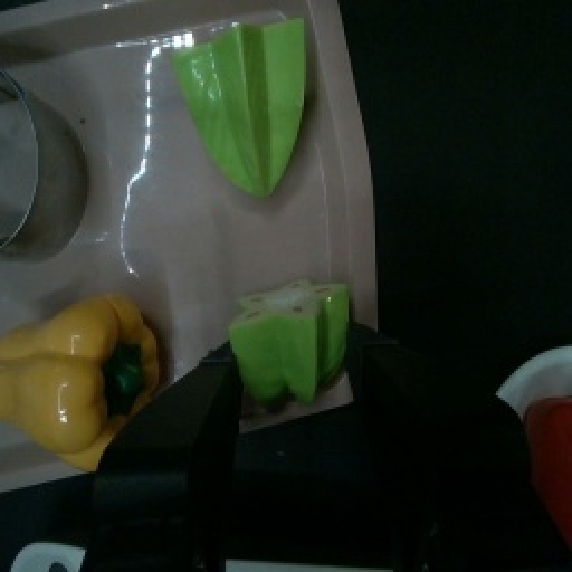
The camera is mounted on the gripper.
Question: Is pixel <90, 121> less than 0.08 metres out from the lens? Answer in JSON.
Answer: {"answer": false}

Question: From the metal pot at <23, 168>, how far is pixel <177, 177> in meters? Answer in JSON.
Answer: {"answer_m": 0.070}

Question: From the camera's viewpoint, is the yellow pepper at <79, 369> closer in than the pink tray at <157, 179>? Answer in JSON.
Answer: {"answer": true}

